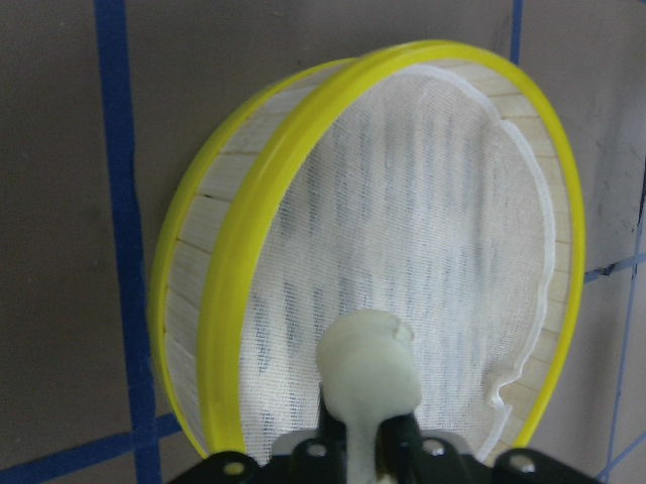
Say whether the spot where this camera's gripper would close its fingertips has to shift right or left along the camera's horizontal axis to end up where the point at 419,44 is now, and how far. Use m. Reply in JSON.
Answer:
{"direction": "right", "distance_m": 0.022}

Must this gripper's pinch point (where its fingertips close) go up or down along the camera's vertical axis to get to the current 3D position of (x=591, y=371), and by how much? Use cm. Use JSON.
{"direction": "down", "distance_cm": 6.7}

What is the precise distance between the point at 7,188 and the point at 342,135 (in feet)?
0.400

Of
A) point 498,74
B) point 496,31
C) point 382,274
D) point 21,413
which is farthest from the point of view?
point 496,31

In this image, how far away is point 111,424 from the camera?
0.594ft

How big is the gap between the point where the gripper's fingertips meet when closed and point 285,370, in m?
0.049

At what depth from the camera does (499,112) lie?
226mm

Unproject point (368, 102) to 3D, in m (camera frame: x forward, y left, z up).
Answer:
(0.197, -0.018, 0.059)

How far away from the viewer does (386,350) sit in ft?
0.450

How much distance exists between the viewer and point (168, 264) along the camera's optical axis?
0.561ft

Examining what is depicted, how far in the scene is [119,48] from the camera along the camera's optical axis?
0.164m

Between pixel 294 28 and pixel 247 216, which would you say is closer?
pixel 247 216

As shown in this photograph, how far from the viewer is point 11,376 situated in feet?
0.521

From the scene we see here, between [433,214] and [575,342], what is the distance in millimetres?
265

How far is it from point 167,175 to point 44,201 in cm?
4.2

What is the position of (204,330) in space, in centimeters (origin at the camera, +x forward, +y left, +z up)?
(14.1, 3.7, -2.7)

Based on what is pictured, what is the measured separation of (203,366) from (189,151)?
86mm

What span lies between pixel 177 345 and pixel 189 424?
0.033 m

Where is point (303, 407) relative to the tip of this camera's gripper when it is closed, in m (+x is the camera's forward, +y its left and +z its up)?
(0.046, 0.022, -0.015)

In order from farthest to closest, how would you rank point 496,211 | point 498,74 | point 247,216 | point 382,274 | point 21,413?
1. point 496,211
2. point 382,274
3. point 498,74
4. point 21,413
5. point 247,216

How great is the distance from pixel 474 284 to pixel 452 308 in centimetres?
1.9

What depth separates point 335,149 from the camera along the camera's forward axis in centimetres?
19.6

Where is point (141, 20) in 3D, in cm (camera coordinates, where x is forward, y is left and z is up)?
(16.7, 6.6, 7.9)

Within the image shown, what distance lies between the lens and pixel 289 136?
14.2 centimetres

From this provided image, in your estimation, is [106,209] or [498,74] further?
[498,74]

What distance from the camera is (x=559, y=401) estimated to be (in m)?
0.413

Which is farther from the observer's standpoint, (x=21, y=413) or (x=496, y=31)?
(x=496, y=31)
